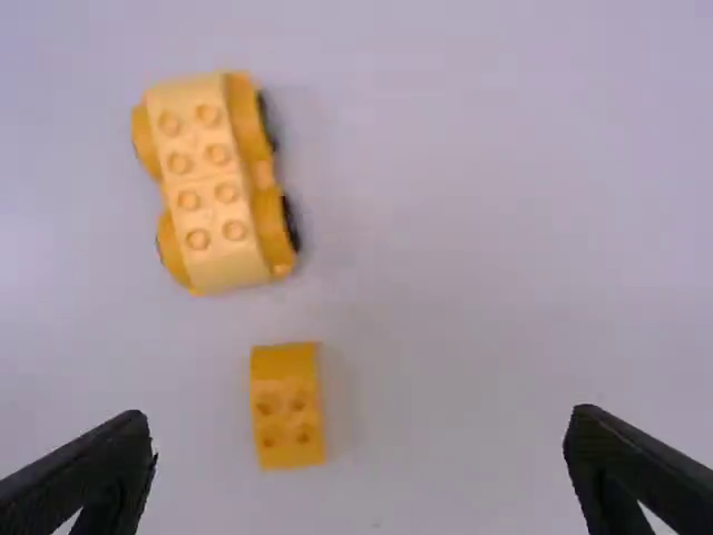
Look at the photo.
Question: How far off is pixel (298, 89) from whoever took this picture? Answer in cm. Reply in plain English.
Answer: The z-distance from the camera to pixel (298, 89) is 20.5 cm.

Question: How far off is pixel (345, 326) from whoever took this picture? Answer in cm. Reply in plain English.
Answer: The z-distance from the camera to pixel (345, 326) is 21.7 cm.

Question: How far off is pixel (292, 182) from whoever took this picture? Answer in cm. Reply in plain English.
Answer: The z-distance from the camera to pixel (292, 182) is 21.0 cm.

Question: How far off is pixel (578, 124) from whoever took this picture? Answer in cm. Reply in plain English.
Answer: The z-distance from the camera to pixel (578, 124) is 20.8 cm.

Question: How far off is pixel (470, 498) from whoever took this picture? Answer in cm. Reply in plain English.
Answer: The z-distance from the camera to pixel (470, 498) is 22.7 cm.

Question: How far off is pixel (264, 274) from whoever took this picture? Answer in cm. Reply in plain English.
Answer: The z-distance from the camera to pixel (264, 274) is 18.6 cm.

